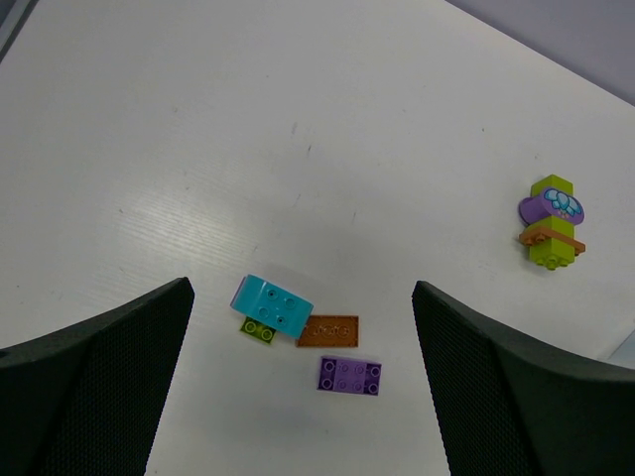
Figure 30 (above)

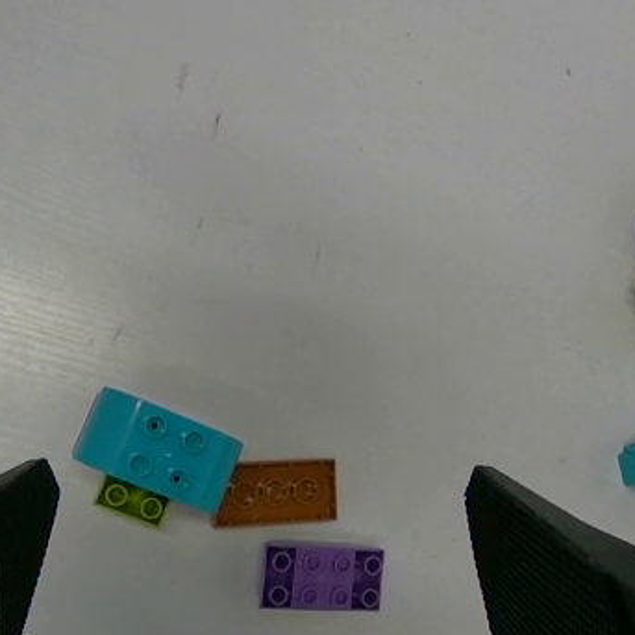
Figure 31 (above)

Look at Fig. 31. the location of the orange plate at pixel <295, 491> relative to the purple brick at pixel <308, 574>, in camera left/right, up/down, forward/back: 0.6 cm to the left, 4.0 cm up and 0.8 cm forward
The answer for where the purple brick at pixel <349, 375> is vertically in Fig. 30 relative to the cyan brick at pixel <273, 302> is down.
